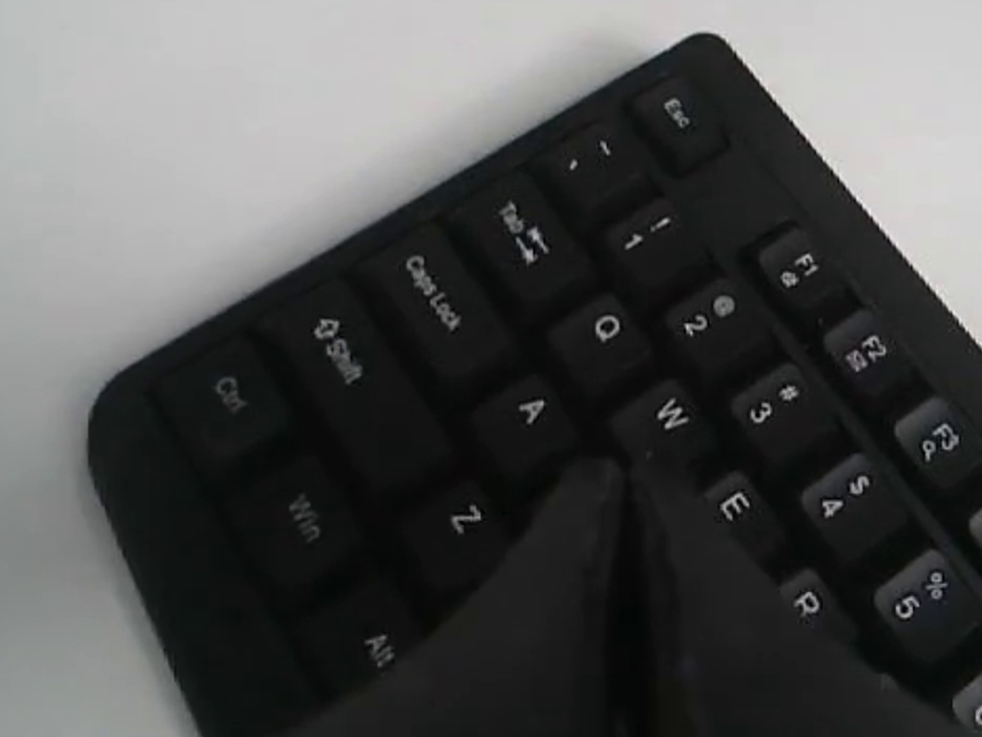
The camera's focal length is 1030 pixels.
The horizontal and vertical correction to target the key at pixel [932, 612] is 5.1 cm to the right and 3.3 cm down.
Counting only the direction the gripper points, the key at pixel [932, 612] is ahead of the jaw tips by 3.8 cm.
